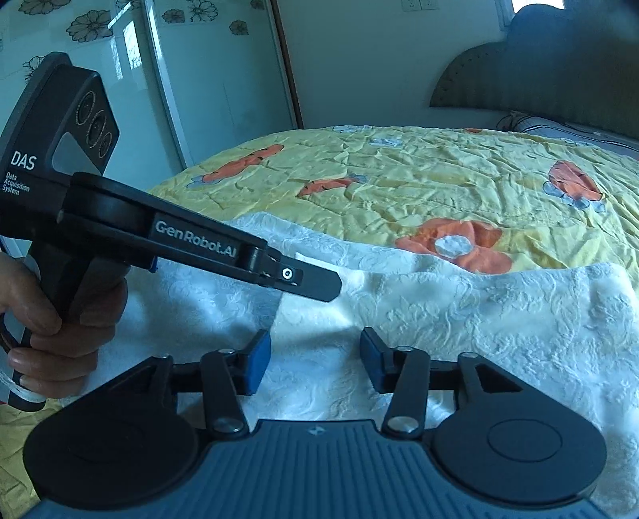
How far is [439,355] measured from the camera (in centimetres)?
14.0

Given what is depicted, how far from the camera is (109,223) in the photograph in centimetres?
8.3

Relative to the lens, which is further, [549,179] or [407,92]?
[407,92]

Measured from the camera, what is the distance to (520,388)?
2.38 inches

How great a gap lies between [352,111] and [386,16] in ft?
1.858

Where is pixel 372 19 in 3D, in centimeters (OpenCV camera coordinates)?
(28.0, -119.5, 106.5)

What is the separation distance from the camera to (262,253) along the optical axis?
0.376ft

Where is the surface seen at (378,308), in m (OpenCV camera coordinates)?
(0.036, 0.024, 0.168)

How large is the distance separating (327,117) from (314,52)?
390 millimetres

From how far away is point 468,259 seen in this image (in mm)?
211

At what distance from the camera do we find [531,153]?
406 mm

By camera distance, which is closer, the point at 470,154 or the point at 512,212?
the point at 512,212

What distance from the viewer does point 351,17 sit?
1099 millimetres

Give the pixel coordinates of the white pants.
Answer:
[459,304]

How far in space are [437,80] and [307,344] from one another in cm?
144.1

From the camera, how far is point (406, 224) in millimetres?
268

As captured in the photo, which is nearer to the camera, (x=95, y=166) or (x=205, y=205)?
(x=95, y=166)

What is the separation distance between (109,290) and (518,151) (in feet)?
1.967
